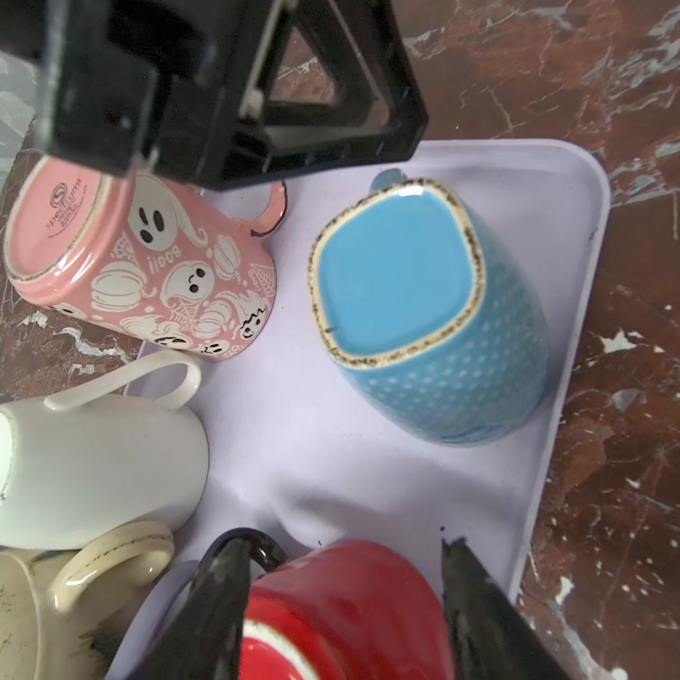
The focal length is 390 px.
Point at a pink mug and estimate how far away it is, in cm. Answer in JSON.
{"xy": [126, 254], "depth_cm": 17.2}
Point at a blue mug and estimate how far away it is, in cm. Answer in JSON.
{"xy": [426, 301], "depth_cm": 10.2}
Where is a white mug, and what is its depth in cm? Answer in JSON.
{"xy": [80, 460], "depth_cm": 18.7}
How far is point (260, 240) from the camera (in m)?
0.264
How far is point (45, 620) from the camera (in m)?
0.185
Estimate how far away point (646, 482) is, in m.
0.155
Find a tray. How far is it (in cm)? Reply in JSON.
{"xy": [318, 474], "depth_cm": 21.6}
